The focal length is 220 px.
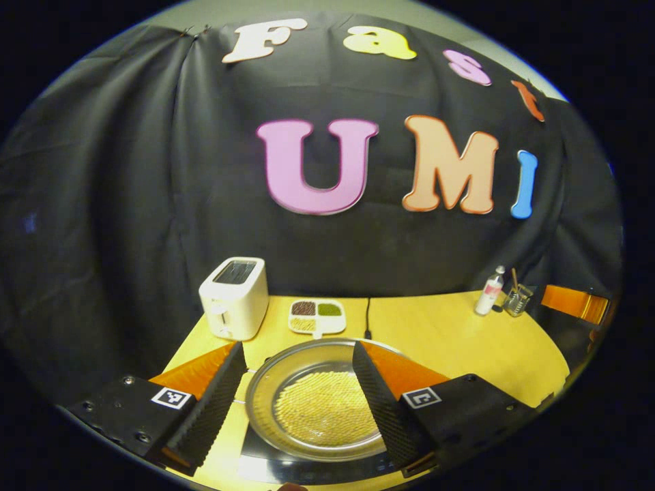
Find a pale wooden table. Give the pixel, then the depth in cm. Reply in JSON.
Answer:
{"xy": [449, 334], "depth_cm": 49.7}

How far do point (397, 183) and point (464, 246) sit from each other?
329 mm

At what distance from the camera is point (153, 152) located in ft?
1.380

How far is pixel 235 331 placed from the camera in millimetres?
434

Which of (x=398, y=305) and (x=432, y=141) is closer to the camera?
(x=432, y=141)

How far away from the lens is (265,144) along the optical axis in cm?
49.2

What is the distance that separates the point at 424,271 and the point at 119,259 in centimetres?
88.9

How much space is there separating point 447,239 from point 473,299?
0.314 metres

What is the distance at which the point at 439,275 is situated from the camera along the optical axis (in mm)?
647

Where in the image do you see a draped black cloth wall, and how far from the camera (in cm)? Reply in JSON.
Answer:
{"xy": [135, 191], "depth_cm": 40.0}

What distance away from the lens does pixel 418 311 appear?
60.9 cm

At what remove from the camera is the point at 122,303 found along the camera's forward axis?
14.93 inches

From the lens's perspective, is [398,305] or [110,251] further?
[398,305]

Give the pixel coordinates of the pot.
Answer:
[318,399]

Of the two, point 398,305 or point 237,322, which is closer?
point 237,322

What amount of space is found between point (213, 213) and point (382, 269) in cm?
52.4

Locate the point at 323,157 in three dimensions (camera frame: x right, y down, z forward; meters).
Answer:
(-0.005, -0.250, 0.504)

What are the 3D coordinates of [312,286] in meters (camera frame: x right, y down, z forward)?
(-0.045, 0.139, 0.647)

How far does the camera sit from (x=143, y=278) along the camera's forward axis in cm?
45.8

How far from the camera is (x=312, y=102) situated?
1.478ft

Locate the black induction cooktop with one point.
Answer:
[271, 455]
